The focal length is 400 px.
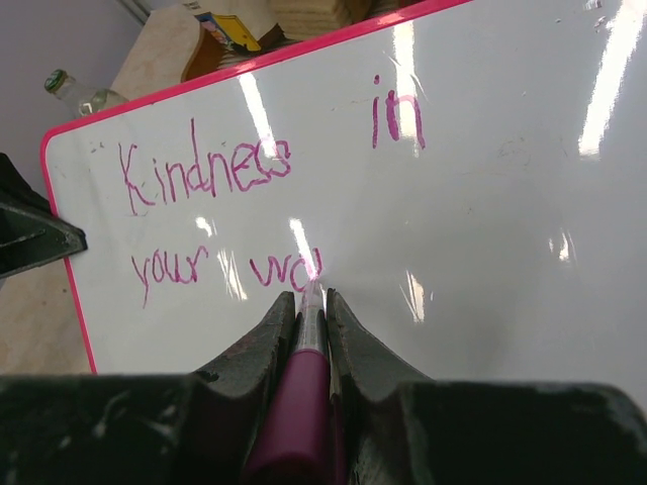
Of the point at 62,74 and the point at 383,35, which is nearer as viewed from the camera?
the point at 383,35

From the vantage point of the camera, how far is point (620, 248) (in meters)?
0.151

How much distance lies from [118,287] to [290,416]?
279mm

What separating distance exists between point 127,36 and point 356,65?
32.37 inches

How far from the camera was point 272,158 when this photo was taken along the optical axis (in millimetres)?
217

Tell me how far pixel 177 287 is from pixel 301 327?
180mm

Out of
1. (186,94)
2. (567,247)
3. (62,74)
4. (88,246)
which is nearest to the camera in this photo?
(567,247)

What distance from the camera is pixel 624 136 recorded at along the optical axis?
14.4cm

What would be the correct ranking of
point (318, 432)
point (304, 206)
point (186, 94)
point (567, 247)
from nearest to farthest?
point (318, 432) → point (567, 247) → point (304, 206) → point (186, 94)

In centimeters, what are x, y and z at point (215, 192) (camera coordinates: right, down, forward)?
(-6.5, -3.2, 24.0)

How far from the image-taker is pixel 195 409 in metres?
0.036

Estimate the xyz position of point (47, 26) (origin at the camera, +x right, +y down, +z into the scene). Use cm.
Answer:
(-48.5, -38.5, 68.8)

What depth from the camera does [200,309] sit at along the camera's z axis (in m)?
0.265

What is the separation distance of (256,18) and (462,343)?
46.1cm

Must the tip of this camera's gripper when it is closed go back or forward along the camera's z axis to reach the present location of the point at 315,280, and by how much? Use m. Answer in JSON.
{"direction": "forward", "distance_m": 0.069}

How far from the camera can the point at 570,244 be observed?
158 millimetres

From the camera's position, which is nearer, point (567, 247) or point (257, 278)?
point (567, 247)

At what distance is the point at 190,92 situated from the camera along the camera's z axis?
23.4 cm

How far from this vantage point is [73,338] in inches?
19.70

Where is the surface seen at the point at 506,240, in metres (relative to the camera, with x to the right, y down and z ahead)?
(0.079, -0.002, 0.169)

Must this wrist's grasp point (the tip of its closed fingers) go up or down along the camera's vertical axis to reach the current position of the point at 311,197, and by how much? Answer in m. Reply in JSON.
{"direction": "up", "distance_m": 0.046}

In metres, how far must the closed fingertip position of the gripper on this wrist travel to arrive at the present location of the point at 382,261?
0.060

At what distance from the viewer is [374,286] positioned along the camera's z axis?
0.663 ft

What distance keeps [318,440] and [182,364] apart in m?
0.249

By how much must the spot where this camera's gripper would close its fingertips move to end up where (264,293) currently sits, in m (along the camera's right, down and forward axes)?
(-0.032, 0.008, 0.088)

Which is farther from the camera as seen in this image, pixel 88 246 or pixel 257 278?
pixel 88 246

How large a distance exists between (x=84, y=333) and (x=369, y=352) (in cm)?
32.4
